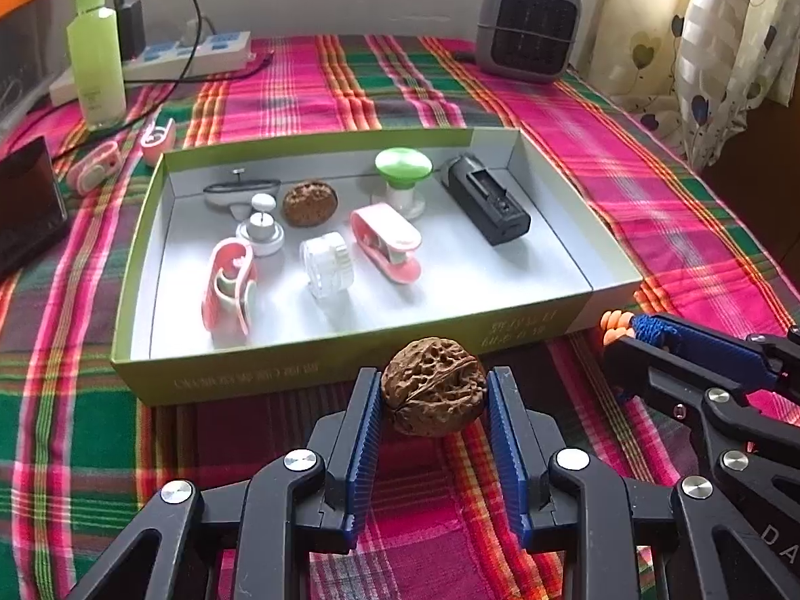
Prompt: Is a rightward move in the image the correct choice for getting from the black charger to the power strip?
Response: No.

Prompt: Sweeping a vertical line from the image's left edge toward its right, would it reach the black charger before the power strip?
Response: No.

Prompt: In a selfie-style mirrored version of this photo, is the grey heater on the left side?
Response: Yes.

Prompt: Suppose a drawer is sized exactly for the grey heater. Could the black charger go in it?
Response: Yes.

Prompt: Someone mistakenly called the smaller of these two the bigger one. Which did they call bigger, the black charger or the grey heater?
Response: The black charger.

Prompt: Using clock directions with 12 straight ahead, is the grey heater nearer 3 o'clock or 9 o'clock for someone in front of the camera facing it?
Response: 9 o'clock.

